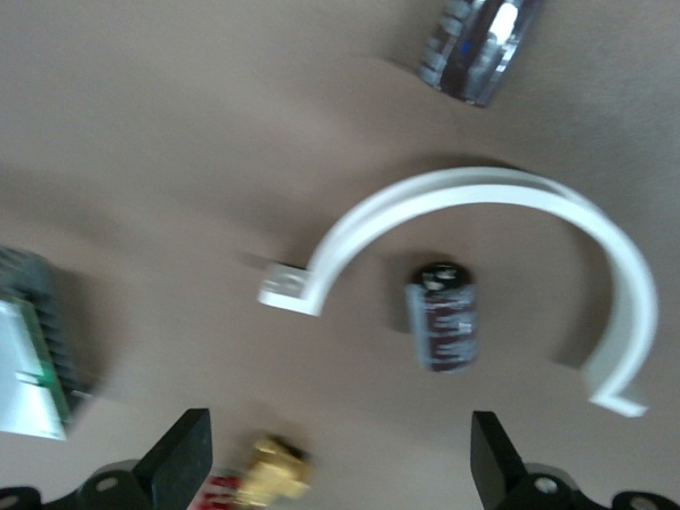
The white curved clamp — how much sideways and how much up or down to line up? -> left: 0.026 m; up: 0.049 m
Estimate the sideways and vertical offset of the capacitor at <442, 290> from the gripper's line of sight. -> right: 0.043 m; up: 0.049 m
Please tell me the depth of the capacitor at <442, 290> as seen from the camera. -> 0.197 m
